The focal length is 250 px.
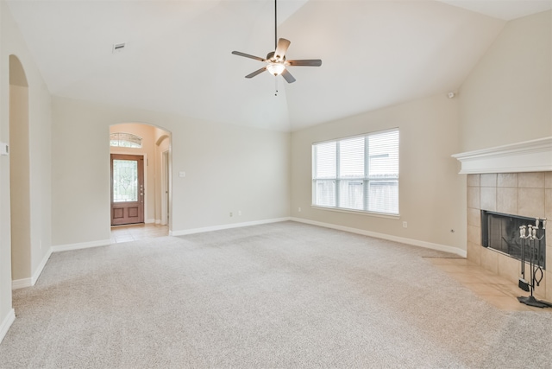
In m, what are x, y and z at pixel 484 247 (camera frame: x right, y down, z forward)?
(2.94, 0.89, 3.57)

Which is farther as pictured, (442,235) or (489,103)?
(442,235)

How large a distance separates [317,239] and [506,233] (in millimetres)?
2890

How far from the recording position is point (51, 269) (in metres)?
3.54

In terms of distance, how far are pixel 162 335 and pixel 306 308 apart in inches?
49.7

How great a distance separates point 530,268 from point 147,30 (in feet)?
18.7

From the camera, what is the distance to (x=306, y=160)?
7.19 m

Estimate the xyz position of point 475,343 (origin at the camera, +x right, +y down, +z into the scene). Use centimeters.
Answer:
(150, 119, 190)

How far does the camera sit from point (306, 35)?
14.1 ft

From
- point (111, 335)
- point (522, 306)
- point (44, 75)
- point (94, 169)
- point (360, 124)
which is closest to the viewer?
point (111, 335)

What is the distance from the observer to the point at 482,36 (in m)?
3.42

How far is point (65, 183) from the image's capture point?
4500 mm

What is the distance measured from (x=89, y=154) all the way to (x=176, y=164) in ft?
5.17

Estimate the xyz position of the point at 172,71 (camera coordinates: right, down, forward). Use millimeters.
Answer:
(-1868, -2048, 4582)

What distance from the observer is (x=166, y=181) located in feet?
23.9

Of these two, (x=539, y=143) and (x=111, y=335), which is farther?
(x=539, y=143)

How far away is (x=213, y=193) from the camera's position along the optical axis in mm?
6238

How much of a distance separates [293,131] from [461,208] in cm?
471

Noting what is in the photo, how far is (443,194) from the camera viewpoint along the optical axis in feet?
14.3

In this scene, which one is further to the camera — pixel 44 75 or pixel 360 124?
pixel 360 124

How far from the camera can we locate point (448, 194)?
4.29 metres

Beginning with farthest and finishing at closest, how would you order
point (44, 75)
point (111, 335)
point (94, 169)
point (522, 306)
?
point (94, 169)
point (44, 75)
point (522, 306)
point (111, 335)

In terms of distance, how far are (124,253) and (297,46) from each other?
4.71 metres
